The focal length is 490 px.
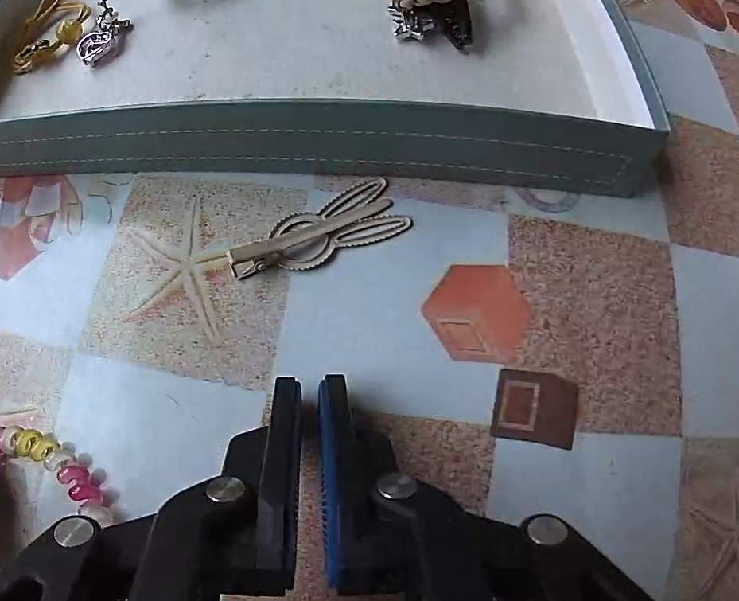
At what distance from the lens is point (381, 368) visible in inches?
5.32

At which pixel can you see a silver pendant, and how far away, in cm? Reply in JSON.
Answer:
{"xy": [99, 42], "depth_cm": 17.4}

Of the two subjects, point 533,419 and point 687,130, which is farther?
point 687,130

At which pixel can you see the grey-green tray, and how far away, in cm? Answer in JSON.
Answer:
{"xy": [286, 146], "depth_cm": 14.1}

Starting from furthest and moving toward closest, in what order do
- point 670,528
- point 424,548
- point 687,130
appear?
point 687,130 > point 670,528 > point 424,548

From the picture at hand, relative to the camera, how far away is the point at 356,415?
13.0cm

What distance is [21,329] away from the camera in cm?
13.5

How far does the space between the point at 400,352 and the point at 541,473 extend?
53mm

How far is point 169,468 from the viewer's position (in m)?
0.123

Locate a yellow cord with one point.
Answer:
(44, 34)

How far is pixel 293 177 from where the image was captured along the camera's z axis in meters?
0.156

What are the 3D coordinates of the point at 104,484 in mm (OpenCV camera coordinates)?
(-74, 55, 119)

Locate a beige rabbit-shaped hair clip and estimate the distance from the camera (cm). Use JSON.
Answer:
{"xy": [326, 237], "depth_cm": 14.8}

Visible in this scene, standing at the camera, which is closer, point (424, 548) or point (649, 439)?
point (424, 548)

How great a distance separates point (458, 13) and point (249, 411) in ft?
0.530

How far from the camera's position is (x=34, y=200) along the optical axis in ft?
0.503

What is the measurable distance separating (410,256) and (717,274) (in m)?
0.117

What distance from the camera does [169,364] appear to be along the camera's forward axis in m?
0.133

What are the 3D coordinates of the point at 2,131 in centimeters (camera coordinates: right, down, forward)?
(-12.6, -5.8, 12.7)

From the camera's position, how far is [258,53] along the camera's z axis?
0.174 metres

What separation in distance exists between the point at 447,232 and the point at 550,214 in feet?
0.121
